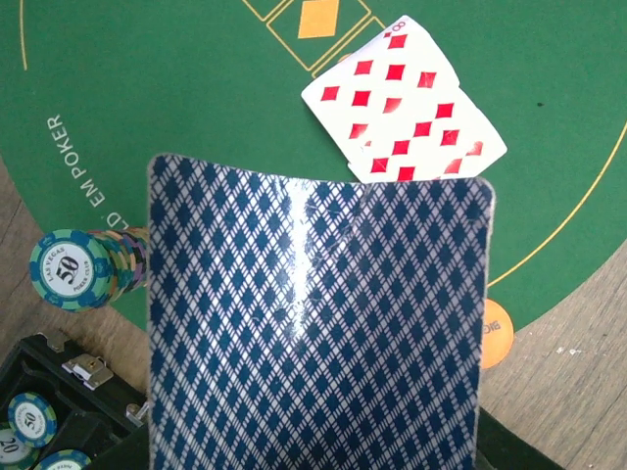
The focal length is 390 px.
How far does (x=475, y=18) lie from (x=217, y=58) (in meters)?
0.170

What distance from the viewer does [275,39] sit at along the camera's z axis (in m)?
0.253

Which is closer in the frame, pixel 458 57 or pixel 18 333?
pixel 458 57

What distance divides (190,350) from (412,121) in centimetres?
22.4

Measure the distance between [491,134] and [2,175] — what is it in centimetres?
34.3

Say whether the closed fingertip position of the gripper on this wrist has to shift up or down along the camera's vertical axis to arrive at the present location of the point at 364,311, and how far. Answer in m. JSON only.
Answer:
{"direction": "up", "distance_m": 0.024}

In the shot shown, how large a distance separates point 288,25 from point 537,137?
17.7 cm

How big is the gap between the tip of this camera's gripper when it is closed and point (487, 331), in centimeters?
19.1

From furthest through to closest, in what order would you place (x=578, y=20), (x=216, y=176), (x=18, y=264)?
(x=18, y=264) > (x=578, y=20) > (x=216, y=176)

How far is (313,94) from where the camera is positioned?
9.76 inches

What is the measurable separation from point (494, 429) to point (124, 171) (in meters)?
0.275

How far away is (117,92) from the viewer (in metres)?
0.265

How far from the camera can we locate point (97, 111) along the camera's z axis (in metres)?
0.267

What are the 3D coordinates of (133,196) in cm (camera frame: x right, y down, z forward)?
(-12.9, -3.0, 26.9)

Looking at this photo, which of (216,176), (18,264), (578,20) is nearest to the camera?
(216,176)

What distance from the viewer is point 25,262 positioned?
0.922ft

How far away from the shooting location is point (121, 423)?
0.803 feet

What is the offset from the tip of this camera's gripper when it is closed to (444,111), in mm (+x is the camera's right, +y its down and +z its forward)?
(80, -115, 147)

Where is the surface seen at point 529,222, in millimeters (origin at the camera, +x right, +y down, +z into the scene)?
(137, -10, 246)

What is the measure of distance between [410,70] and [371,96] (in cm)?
2.9

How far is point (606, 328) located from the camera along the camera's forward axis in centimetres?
24.9

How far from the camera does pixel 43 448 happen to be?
27.0 cm

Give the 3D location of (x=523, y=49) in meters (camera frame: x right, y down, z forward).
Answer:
(0.130, -0.120, 0.240)

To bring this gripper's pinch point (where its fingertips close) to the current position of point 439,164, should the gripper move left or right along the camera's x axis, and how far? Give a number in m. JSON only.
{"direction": "right", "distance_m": 0.077}

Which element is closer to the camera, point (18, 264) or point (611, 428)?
point (611, 428)

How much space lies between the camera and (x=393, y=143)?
0.807ft

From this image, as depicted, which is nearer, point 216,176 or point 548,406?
point 216,176
